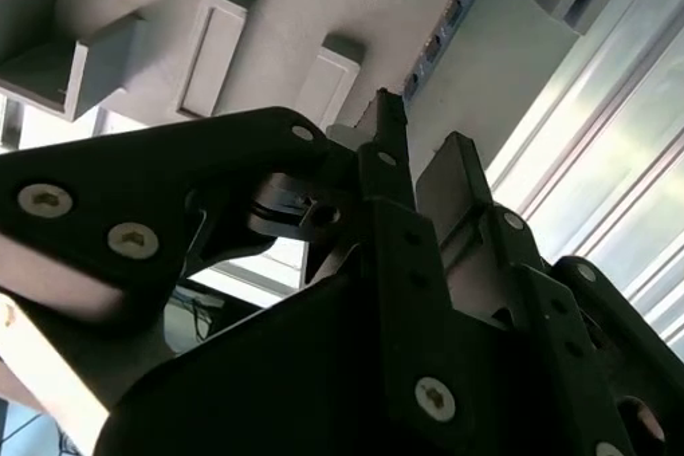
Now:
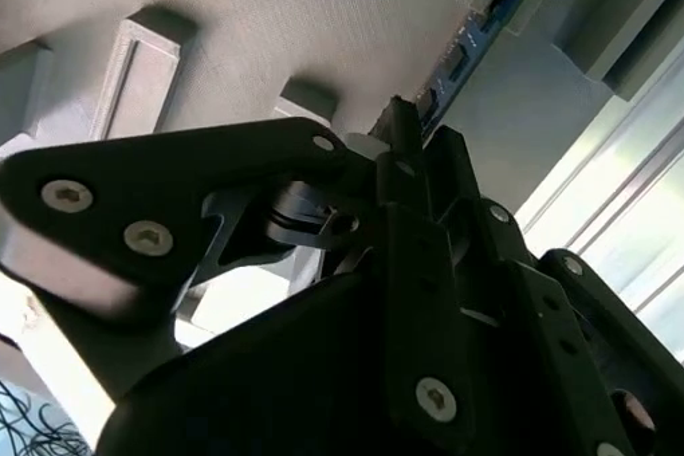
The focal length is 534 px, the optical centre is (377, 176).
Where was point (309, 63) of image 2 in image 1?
[341, 22]
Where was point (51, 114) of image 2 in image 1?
[142, 72]
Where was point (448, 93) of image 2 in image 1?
[448, 35]
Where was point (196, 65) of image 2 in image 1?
[255, 26]
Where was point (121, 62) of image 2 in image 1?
[201, 25]
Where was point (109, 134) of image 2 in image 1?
[187, 87]
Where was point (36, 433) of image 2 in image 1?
hidden
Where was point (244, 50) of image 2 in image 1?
[292, 13]
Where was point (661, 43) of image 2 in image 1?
out of view
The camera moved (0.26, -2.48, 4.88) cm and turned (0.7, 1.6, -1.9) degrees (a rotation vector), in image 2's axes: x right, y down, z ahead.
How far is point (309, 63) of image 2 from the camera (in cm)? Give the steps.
In image 1: (341, 22)
Lens distortion: small
With the camera's turn undone = (341, 22) rotated by (-0.7, -1.6, 1.9) degrees = (331, 27)
Disparity in y = 27 − 63 = -36 px
Pixels from centre = 27 − 176 = -149 px
Depth = (focal length × move down − pixels from centre × move ahead) / disparity = (534 × (-2.48) − (-149) × 4.88) / (-36) = (-1324.32 − (-727.12)) / (-36) = -597.2 / (-36) = 16.6 cm
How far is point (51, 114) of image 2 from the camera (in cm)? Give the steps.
In image 1: (142, 72)
Lens distortion: small
With the camera's turn undone = (142, 72) rotated by (-0.7, -1.6, 1.9) degrees = (128, 69)
Disparity in x = 128 − 51 = 77 px
Pixels from centre = 128 − 377 = -249 px
Depth = (focal length × move right − pixels from centre × move ahead) / disparity = (534 × 0.26 − (-249) × 4.88) / 77 = (138.84 − (-1215.12)) / 77 = 1353.96 / 77 = 17.6 cm
